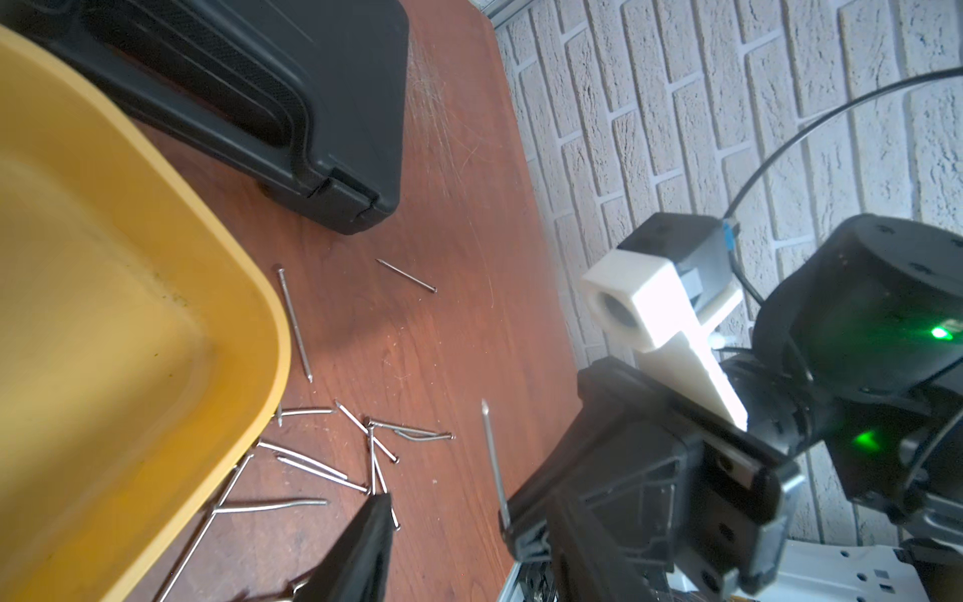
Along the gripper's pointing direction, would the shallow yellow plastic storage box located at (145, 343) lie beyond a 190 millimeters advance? No
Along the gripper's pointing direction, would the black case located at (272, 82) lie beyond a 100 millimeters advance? Yes
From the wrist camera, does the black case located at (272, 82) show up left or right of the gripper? Left
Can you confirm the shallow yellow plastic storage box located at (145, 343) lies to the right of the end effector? No
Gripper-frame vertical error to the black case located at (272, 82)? Up by 109 millimeters
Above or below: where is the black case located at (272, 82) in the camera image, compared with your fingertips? Above
